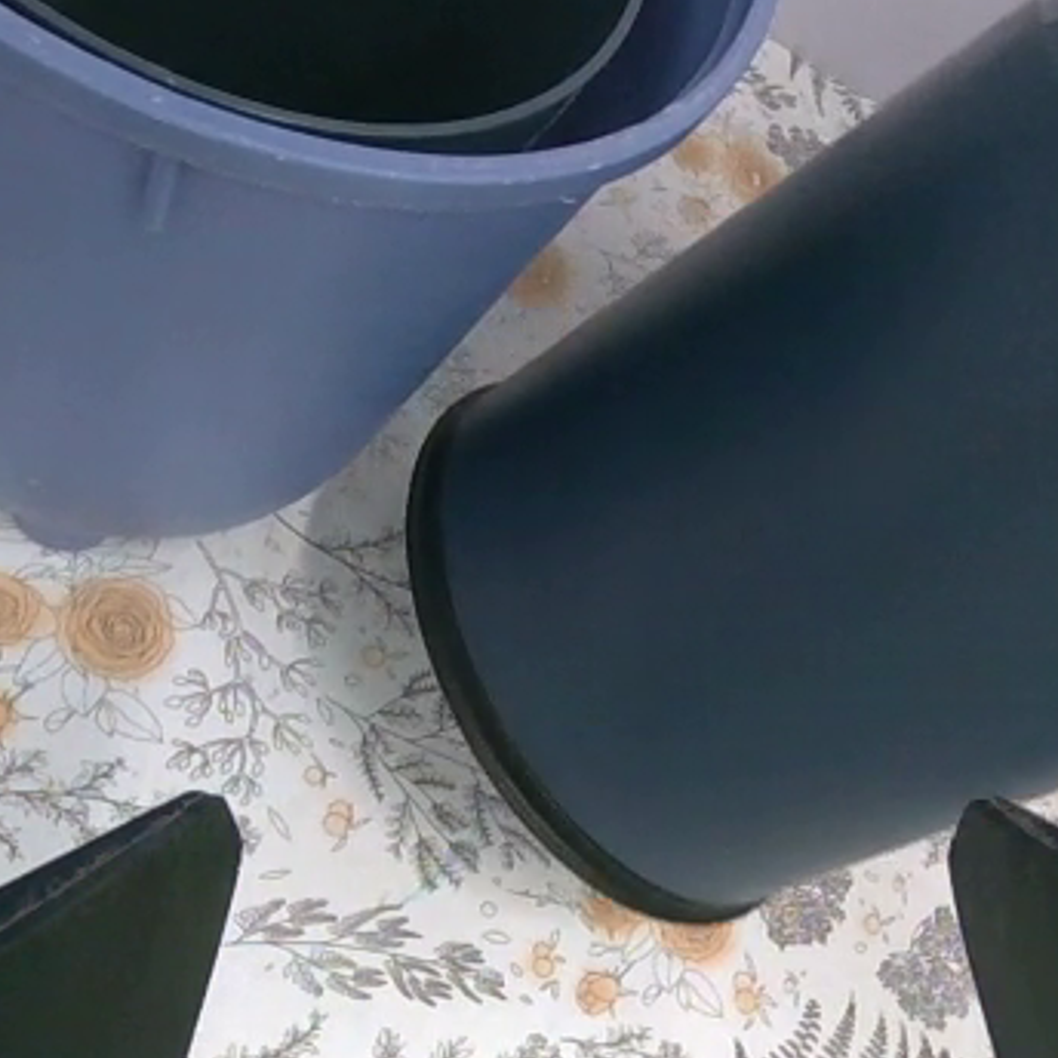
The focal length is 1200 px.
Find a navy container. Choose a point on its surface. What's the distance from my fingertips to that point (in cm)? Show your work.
Where the fingertips would meet: at (587, 819), depth ≈ 14.9 cm
Navy container: at (819, 558), depth ≈ 32.3 cm
Forward = object depth - fingertip depth = 32.3 - 14.9 = 17.4 cm
Right of the fingertips ≈ 5.8 cm
Down from the fingertips ≈ -4.9 cm
Straight-line distance = √(forward² + right² + down²) = √(17.4² + 5.8² + (-4.9)²) = 19.0 cm
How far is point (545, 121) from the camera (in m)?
0.272
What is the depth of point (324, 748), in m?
0.461
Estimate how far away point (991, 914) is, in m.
0.136
